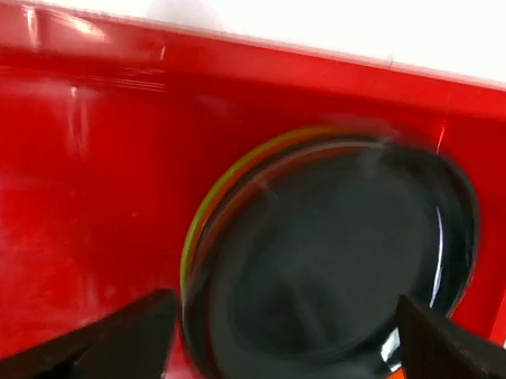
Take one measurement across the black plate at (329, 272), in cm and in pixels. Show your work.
Actual size ≈ 14.7 cm
Opposite edges: (183, 257), (462, 290)
Apparent size = sqrt((462 - 183)^2 + (290 - 257)^2) = 281 px
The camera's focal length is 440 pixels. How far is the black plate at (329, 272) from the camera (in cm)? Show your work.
Distance = focal length * actual size / apparent size = 440 * 14.7 / 281 = 23.0 cm
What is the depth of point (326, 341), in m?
0.226
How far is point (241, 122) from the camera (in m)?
0.219
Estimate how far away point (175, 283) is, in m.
0.241
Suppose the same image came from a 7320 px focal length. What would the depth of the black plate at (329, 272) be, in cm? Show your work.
Distance = focal length * actual size / apparent size = 7320 * 14.7 / 281 = 382.9 cm
